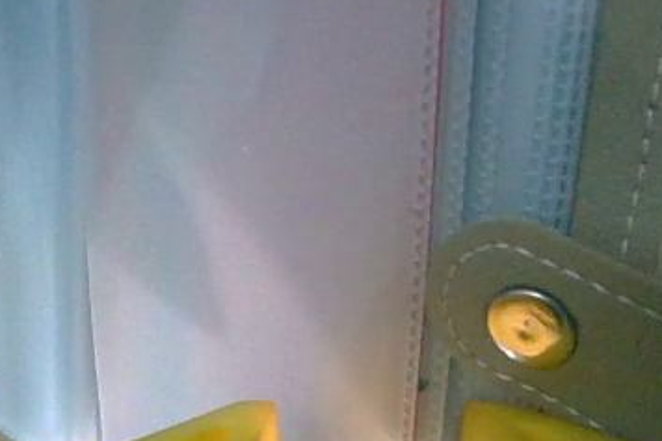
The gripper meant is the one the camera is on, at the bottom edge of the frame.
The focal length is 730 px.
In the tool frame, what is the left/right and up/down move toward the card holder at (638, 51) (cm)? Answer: right 3.0 centimetres / up 4.8 centimetres
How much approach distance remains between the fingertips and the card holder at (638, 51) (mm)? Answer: around 11 millimetres
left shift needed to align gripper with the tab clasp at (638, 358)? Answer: no
